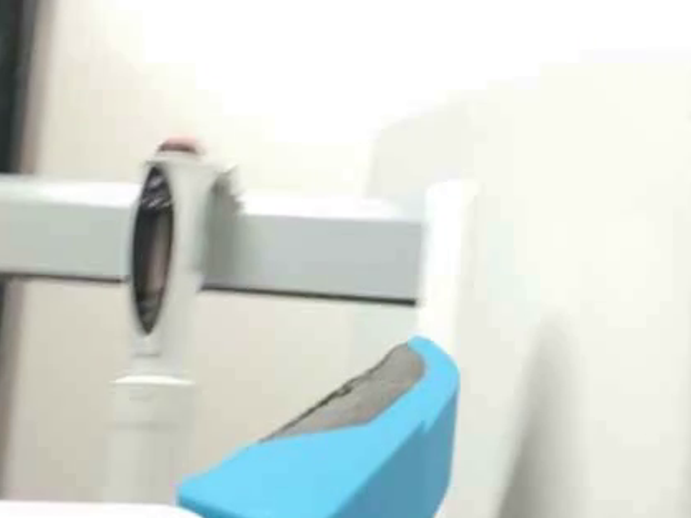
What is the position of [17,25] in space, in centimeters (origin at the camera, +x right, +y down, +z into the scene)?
(-54.2, -38.8, 125.7)

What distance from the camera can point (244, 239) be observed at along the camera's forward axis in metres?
0.36

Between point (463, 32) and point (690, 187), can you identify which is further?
point (463, 32)

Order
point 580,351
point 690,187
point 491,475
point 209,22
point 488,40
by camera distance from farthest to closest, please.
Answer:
point 209,22 → point 488,40 → point 491,475 → point 580,351 → point 690,187

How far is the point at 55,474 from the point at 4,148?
1.761 ft

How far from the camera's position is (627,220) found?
12.63 inches

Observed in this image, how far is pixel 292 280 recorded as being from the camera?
1.147 feet

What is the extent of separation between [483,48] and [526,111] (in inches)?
27.43

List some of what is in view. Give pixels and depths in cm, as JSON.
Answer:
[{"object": "pipette", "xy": [186, 277], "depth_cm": 33.9}]

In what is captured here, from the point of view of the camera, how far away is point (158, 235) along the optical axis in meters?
0.33

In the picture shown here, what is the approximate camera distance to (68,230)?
377 millimetres

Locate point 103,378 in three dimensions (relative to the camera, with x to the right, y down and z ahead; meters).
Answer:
(-0.391, 0.195, 1.199)

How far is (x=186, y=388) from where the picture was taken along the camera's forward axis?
316 mm

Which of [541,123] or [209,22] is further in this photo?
[209,22]

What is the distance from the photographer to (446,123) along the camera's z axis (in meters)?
0.49

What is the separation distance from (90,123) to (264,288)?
1011mm

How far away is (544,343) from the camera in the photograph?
0.37 m

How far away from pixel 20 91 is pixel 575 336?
45.83 inches
